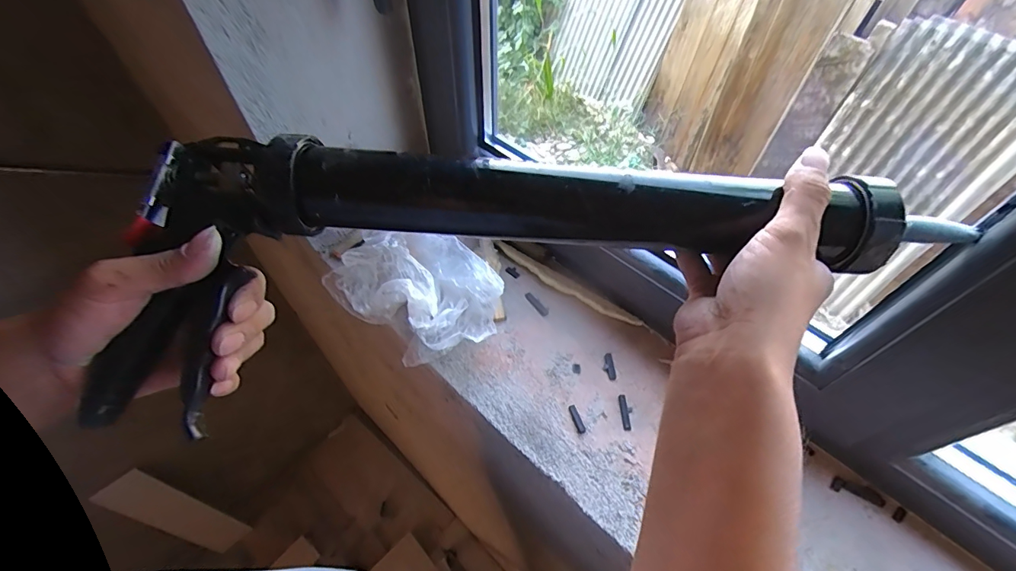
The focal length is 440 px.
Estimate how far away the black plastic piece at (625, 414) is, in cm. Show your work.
Edge pixels: (622, 394), (629, 431)
Physical span ~ 4.4 cm
Span in the image = sqrt((629 - 622)**2 + (431 - 394)**2) = 38 px
Depth = focal length * physical span / span in the image = 440 * 4.4 / 38 = 50.9 cm
